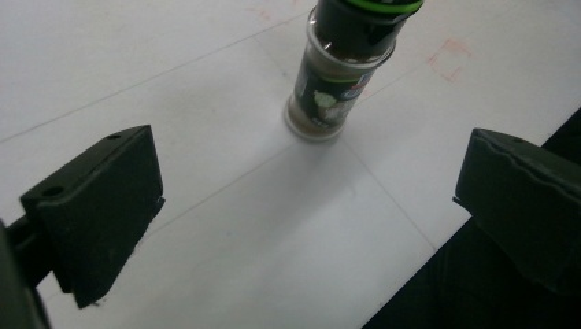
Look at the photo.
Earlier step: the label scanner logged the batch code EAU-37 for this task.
Prompt: Can you tell me which is farther away, pixel x=298, y=167 or pixel x=332, y=85?
Response: pixel x=298, y=167

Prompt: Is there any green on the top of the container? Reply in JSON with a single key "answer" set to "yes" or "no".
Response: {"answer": "yes"}

Prompt: From this vantage point, how far off is pixel x=472, y=280? Answer in mm.
Response: 176 millimetres

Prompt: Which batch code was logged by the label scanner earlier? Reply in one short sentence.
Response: The logged batch code was EAU-37.

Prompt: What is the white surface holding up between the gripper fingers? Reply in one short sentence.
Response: A small jar with a dark label is standing on the white surface.

Prompt: Estimate the distance between the camera and the jar at x=339, y=76. Answer in mm.
Response: 139 millimetres

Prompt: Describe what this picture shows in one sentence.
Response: A small glass jar with a black and green top and a dark label stands on a white surface marked with thin lines, with two dark gripper fingers on either side of the view.

